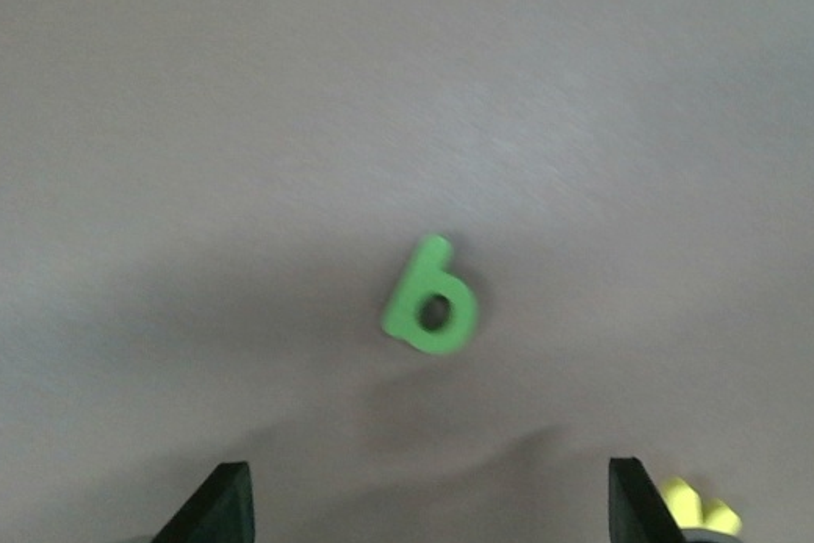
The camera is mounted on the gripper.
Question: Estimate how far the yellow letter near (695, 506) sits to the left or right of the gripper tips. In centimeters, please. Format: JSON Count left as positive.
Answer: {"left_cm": -8.0}

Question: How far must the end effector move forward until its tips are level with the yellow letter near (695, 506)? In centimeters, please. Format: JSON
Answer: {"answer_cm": 1.8}

